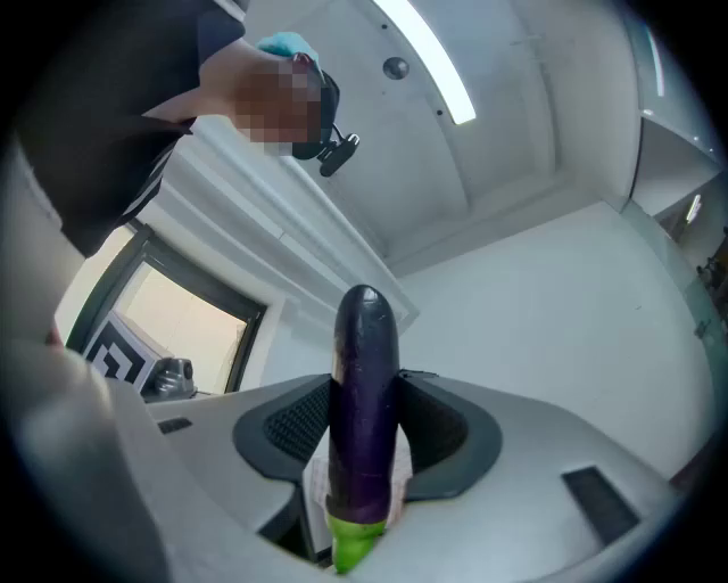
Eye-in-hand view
Who's closer to the camera, pixel x=374, y=137 or the dark purple eggplant near x=364, y=421? Answer in a sentence.
Comparing how far pixel x=374, y=137 and the dark purple eggplant near x=364, y=421 are from the camera, the nearer is the dark purple eggplant near x=364, y=421.

Give me the range from the camera to pixel x=315, y=247. Answer in a sentence.
Along the camera's viewing axis, pixel x=315, y=247 is 1.0 m out.

Measure pixel x=366, y=327 to pixel x=472, y=212, straight line. Answer in a sentence.
The 3D distance between pixel x=366, y=327 and pixel x=472, y=212 comes to 2.7 m.

